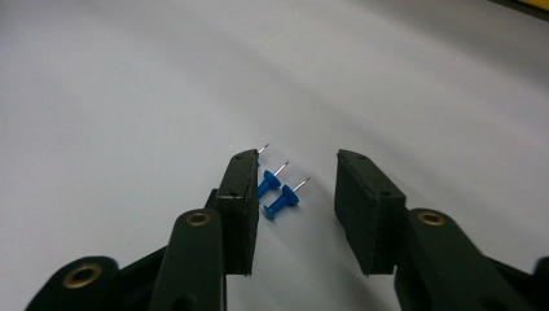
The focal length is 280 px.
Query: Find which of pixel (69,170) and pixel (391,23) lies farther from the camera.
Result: pixel (391,23)
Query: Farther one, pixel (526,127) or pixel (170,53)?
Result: pixel (170,53)
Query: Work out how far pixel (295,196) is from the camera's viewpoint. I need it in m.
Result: ~0.114 meters
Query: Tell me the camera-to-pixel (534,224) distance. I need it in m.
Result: ~0.106 meters
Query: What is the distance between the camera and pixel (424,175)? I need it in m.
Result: ~0.119 meters
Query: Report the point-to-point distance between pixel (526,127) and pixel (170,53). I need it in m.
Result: ~0.190 meters
